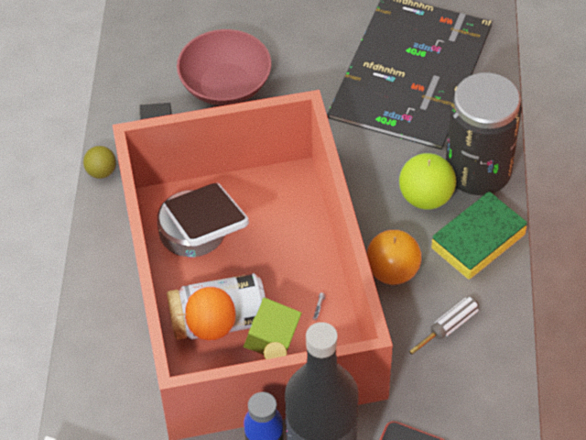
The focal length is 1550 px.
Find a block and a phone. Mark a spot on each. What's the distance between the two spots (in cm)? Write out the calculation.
Block: at (272, 326), depth: about 176.5 cm
Phone: at (205, 214), depth: about 185.1 cm
Difference across the image: about 15.2 cm
Depth difference = 185.1 - 176.5 = 8.6 cm
Total distance = sqrt(difference across the image^2 + depth difference^2) = sqrt(15.2^2 + 8.6^2) = 17.5 cm
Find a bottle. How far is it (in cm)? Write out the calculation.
Position in the image: (321, 392)
Edge pixels: (288, 381), (354, 381)
Size in the image = 354 - 288 = 66 px
Real size: about 6.8 cm
Distance from the camera = focal length * real size / size in the image = 1550 * 6.8 / 66 = 159.7 cm
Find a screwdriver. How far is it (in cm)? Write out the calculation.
Position in the image: (450, 321)
Edge pixels: (410, 353), (476, 300)
Size in the image = sqrt((476 - 410)^2 + (353 - 300)^2) = 85 px
Real size: about 10.6 cm
Distance from the camera = focal length * real size / size in the image = 1550 * 10.6 / 85 = 193.3 cm
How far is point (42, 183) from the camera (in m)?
2.771
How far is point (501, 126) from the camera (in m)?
1.869
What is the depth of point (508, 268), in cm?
191.3
